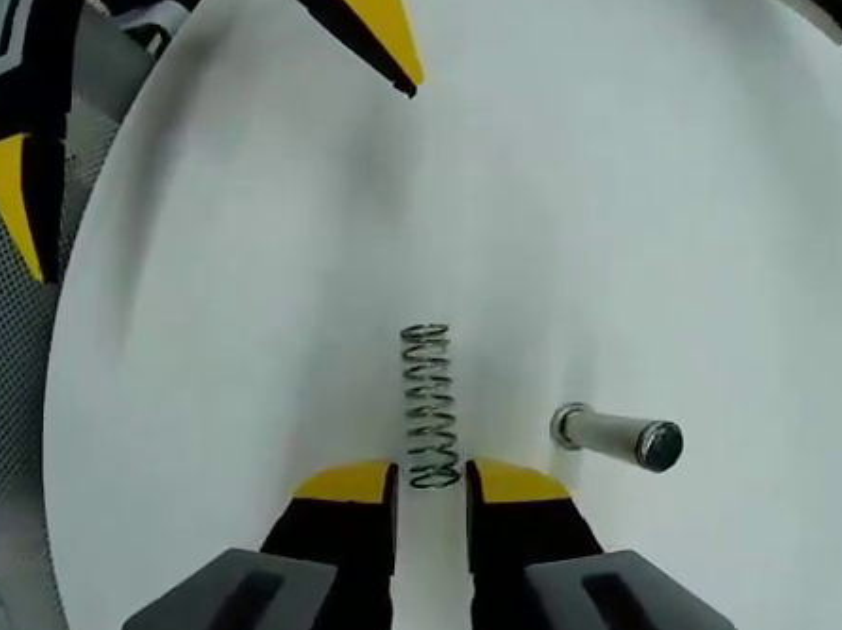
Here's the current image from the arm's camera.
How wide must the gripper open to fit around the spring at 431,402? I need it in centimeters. roughly 1.5 centimeters
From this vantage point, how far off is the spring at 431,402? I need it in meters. Its depth is about 0.127 meters.
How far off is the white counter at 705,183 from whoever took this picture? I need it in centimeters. The depth is 15.0 centimeters.
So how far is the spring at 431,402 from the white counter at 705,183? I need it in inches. About 6.3 inches, straight-line.
